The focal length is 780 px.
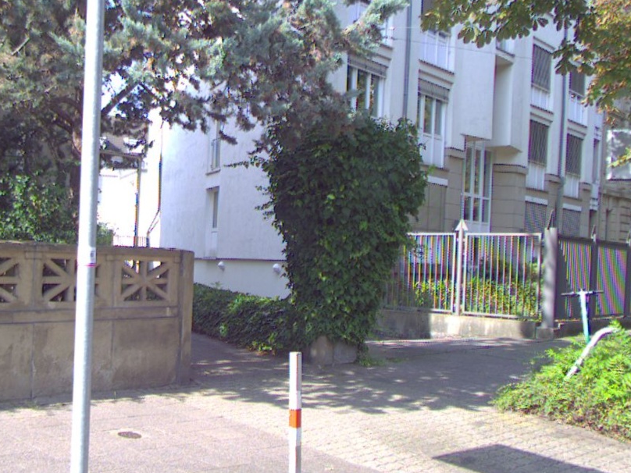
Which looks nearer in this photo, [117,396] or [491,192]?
[117,396]

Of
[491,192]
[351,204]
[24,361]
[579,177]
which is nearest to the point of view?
[24,361]

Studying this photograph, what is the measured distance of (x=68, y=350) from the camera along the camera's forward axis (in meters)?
6.85

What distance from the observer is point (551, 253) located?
55.4 ft

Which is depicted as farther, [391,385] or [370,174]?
[370,174]

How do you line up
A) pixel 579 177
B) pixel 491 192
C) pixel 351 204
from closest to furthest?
pixel 351 204 < pixel 491 192 < pixel 579 177

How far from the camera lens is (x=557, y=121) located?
3302cm

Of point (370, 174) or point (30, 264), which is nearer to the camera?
point (30, 264)

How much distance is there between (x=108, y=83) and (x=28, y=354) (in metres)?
4.00

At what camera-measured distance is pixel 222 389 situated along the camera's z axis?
26.3 ft

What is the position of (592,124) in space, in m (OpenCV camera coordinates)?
(11.20, -4.43, 36.07)

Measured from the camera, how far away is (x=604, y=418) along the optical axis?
803 centimetres

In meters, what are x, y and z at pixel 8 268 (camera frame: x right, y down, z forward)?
(-2.74, 0.27, 6.60)

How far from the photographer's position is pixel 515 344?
14.4m

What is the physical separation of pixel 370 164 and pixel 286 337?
2.56 m

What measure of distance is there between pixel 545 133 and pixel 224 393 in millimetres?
27211

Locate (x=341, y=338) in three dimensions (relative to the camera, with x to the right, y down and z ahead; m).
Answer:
(0.31, 1.28, 10.39)

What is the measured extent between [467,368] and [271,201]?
3.37m

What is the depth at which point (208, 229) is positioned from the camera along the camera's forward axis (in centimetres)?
2797

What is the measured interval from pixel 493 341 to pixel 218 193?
605 inches

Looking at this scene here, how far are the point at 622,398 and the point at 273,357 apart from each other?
13.8 ft

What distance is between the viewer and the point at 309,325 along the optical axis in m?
10.3

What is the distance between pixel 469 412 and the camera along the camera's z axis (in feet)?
26.3
